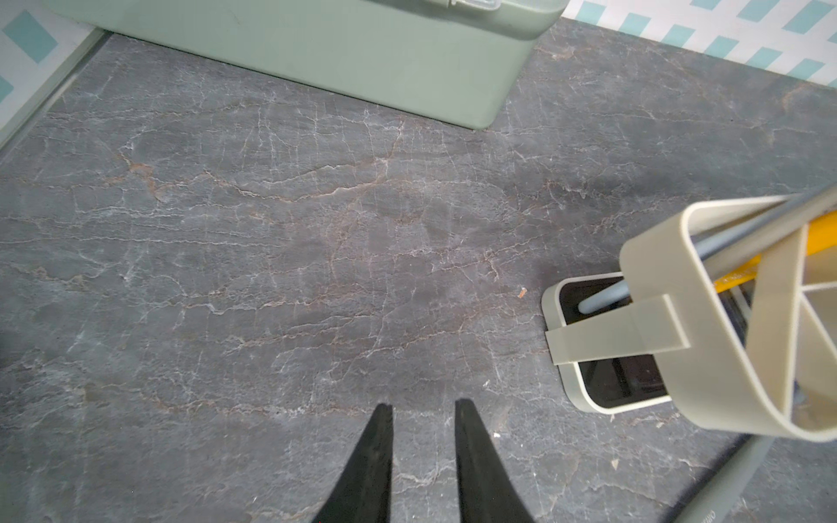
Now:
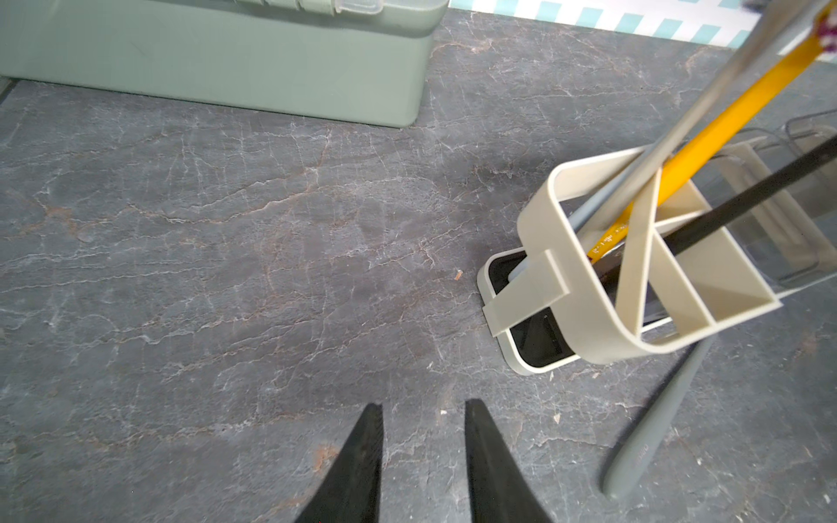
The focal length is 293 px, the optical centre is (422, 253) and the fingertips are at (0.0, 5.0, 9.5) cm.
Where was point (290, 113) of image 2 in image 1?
[365, 100]
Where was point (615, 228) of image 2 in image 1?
[724, 277]
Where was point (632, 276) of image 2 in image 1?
[769, 342]
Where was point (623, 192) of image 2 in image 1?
[752, 242]
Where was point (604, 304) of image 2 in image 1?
[747, 374]
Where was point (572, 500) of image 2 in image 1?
out of view
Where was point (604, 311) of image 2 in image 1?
[745, 379]
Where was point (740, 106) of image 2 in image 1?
out of view
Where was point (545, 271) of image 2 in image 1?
[657, 316]
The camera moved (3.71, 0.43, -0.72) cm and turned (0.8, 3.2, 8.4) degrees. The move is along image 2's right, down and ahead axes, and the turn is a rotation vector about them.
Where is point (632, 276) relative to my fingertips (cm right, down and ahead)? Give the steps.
In image 1: (769, 342)
Lens distortion: small
Corrected for the turn = (769, 342) rotated by (-0.8, -3.2, -8.4) degrees = (742, 293)
Parallax in x = 742 - 632 = 110 px
Pixels from centre = 742 - 422 = 320 px
Depth = (focal length * move right - pixels from centre * move ahead) / parallax = (293 * 3.71 - 320 * (-0.72)) / 110 = (1087.03 - (-230.4)) / 110 = 1317.43 / 110 = 12.0 cm
Right of the camera = (x - centre x) * depth / focal length = (632 - 422) * 12.0 / 293 = 8.6 cm
Down from the camera = (y - centre y) * depth / focal length = (276 - 253) * 12.0 / 293 = 0.9 cm
Offset = (right, down, depth) - fingertips = (8.6, 0.9, 12.0) - (0.0, 5.0, 9.5) = (8.6, -4.1, 2.5) cm
If I closed now, would that point be between the fingertips? no
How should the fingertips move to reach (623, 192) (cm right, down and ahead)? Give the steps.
In image 1: (752, 242)
Lens distortion: small
Corrected for the turn = (752, 242) rotated by (-0.8, -3.2, -8.4) degrees = (712, 202)
Parallax in x = 712 - 623 = 89 px
Pixels from centre = 712 - 422 = 290 px
Depth = (focal length * move right - pixels from centre * move ahead) / parallax = (293 * 3.71 - 290 * (-0.72)) / 89 = (1087.03 - (-208.8)) / 89 = 1295.83 / 89 = 14.6 cm
Right of the camera = (x - centre x) * depth / focal length = (623 - 422) * 14.6 / 293 = 10.0 cm
Down from the camera = (y - centre y) * depth / focal length = (192 - 253) * 14.6 / 293 = -3.0 cm
Offset = (right, down, depth) - fingertips = (10.0, -3.0, 14.6) - (0.0, 5.0, 9.5) = (10.0, -8.0, 5.1) cm
If I closed now, would that point be between the fingertips? no
